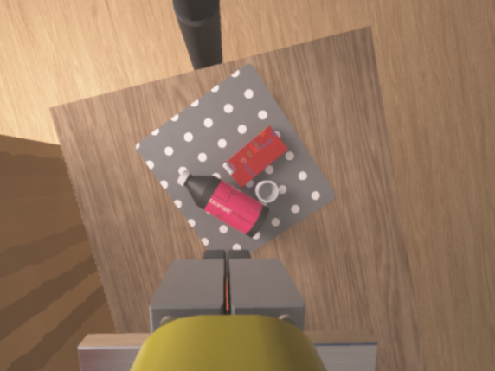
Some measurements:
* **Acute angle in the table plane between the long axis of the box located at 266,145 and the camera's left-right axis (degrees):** 40 deg
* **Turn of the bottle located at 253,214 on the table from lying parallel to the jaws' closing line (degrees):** 31 deg
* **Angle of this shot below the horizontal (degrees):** 85 deg
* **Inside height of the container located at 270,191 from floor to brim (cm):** 3.3 centimeters
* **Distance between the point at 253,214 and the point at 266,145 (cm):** 14.0 centimeters
